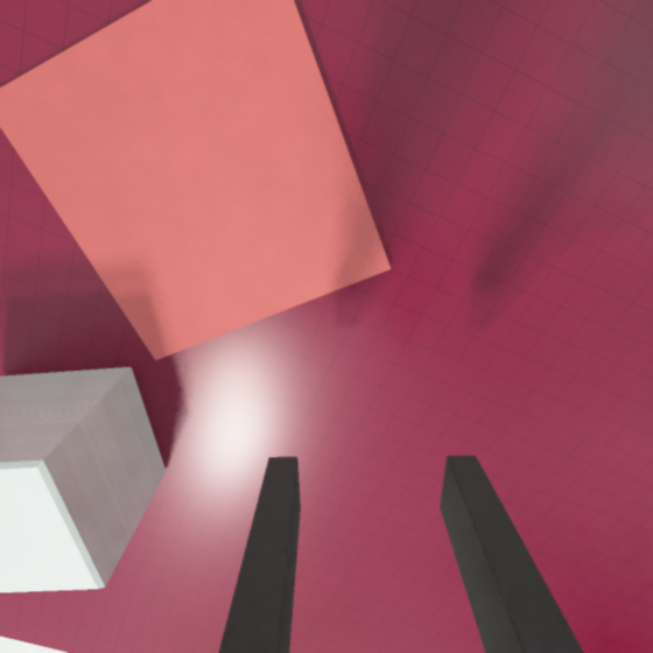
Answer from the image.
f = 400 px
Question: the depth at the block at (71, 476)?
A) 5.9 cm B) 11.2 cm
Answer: B

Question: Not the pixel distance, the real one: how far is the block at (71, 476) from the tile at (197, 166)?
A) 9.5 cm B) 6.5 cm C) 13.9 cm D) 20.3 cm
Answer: A

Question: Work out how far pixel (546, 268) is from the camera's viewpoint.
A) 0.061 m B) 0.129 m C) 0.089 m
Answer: B

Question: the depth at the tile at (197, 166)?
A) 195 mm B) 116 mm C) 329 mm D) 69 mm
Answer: B

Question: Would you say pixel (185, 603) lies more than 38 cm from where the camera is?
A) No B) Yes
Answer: A

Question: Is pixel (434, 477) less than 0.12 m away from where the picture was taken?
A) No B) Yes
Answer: A

